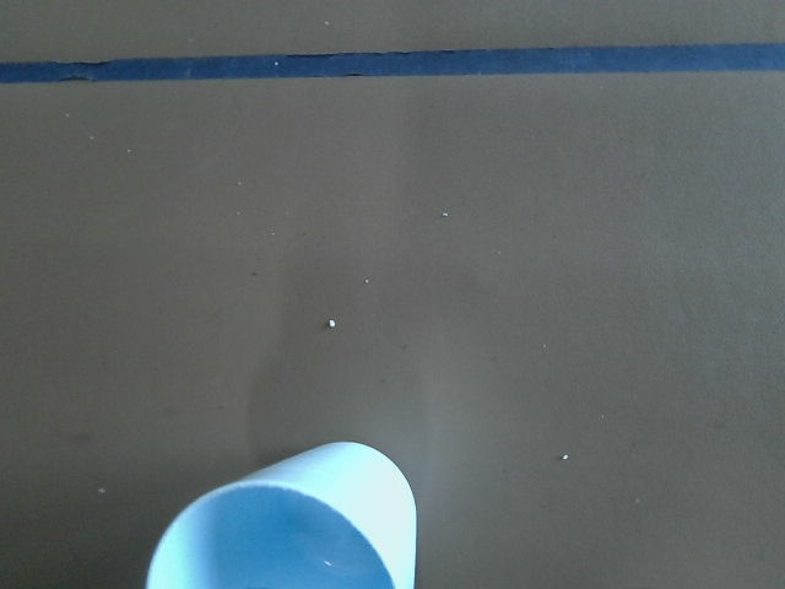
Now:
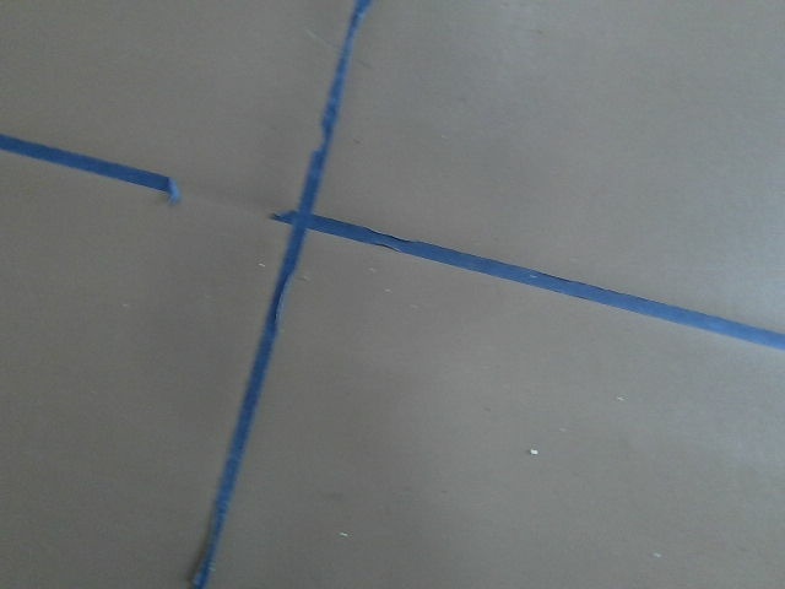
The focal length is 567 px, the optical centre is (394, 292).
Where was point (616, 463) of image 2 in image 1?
[457, 316]
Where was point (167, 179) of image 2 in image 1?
out of view
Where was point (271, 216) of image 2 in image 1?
out of view
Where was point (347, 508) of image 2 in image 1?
[97, 451]
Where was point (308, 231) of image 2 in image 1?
out of view
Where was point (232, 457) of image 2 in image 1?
out of view
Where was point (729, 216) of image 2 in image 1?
out of view
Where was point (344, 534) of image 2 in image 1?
[99, 488]
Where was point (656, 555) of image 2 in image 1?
[556, 454]
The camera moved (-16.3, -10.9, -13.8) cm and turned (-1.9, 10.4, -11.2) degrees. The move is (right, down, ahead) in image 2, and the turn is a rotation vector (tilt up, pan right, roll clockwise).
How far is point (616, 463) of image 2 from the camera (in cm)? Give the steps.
Same point in image 1: (457, 316)
Lens distortion: small
Without the rotation = (457, 316) rotated by (1.9, -10.4, 11.2) degrees = (350, 299)
Disparity in x = 350 − 616 = -266 px
Pixels from centre = 350 − 394 = -44 px
Depth = (focal length × move right − pixels from centre × move ahead) ÷ disparity = (567 × (-16.3) − (-44) × (-13.8)) ÷ (-266) = (-9242.1 − 607.2) ÷ (-266) = -9849.3 ÷ (-266) = 37.0 cm
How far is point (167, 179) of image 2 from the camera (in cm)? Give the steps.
Same point in image 1: out of view, so can't triangulate
Depth ≈ 36.9 cm
